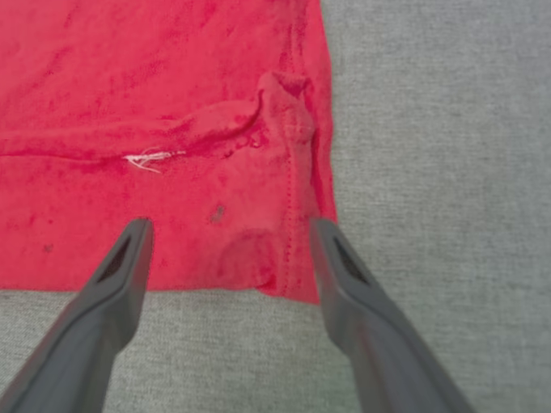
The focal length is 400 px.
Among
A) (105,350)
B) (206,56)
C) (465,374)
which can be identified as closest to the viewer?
(105,350)

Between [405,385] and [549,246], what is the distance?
0.121 meters

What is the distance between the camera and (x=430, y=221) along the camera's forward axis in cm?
16.1

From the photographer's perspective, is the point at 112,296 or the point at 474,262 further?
the point at 474,262

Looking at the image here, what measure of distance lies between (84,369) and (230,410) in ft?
0.303

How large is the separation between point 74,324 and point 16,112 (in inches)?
6.10

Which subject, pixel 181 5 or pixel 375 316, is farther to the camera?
pixel 181 5

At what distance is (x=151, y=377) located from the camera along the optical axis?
0.474ft

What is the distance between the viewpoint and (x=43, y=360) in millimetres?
63

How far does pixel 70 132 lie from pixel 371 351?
0.498 feet

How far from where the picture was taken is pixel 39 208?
159 mm

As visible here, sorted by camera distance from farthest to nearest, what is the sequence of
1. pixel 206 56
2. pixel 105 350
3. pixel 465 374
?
pixel 206 56 → pixel 465 374 → pixel 105 350

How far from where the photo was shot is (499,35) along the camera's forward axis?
189 mm

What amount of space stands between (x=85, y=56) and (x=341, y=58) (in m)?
0.126

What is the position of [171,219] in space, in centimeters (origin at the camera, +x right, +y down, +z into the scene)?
(-4.2, 0.5, 15.7)

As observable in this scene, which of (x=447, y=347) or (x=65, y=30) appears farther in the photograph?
(x=65, y=30)

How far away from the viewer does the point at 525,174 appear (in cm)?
16.7

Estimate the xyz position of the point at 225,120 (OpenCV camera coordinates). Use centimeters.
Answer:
(-2.0, -3.5, 15.8)

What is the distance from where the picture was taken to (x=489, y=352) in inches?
5.81

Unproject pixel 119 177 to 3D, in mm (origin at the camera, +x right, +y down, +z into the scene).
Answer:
(-67, -13, 163)

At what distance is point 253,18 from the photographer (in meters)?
0.180

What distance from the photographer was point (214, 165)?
162mm

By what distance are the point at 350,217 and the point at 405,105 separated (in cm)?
5.7
